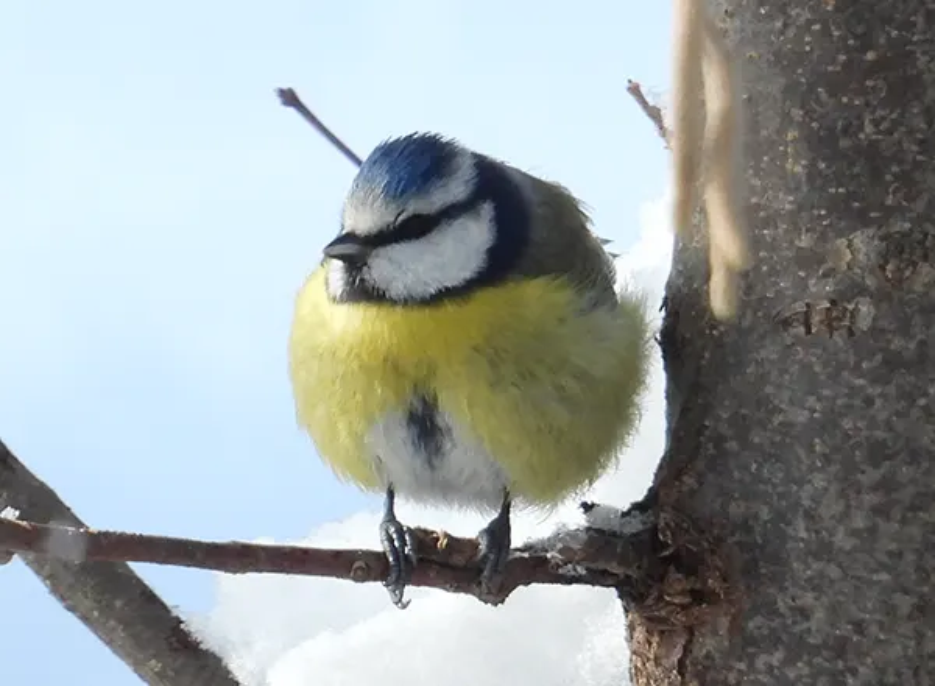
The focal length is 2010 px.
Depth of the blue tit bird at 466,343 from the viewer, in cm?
Roughly 31.8 cm.

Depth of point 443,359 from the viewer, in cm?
Roughly 31.9 cm.

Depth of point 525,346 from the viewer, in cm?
Roughly 31.7 cm.

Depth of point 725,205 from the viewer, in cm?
Roughly 28.9 cm.

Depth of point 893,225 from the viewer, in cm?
Roughly 27.5 cm.

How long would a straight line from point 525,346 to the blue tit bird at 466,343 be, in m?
Roughly 0.009 m.

